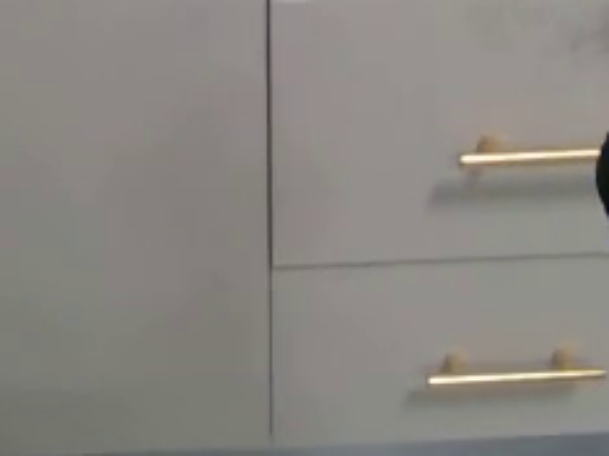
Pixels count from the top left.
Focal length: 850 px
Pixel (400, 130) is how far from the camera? 23.3 in or so.
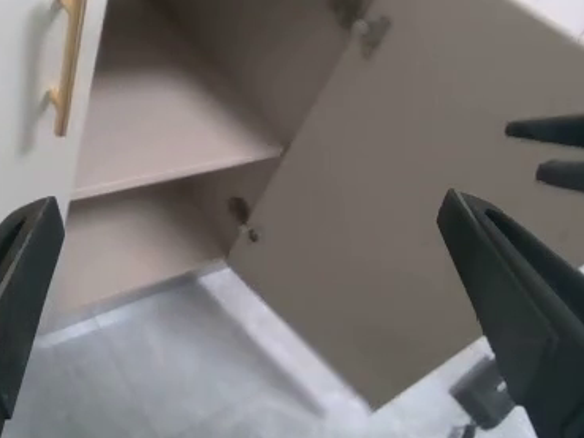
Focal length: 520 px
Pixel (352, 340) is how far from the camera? 33.8 in or so.
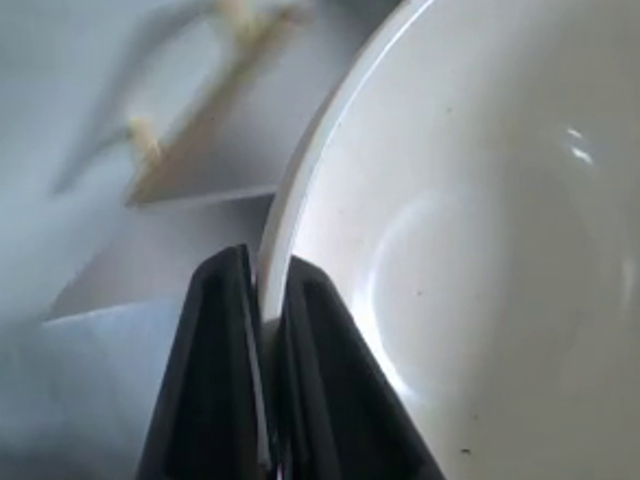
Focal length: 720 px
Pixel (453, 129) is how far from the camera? 6.2 in or so.
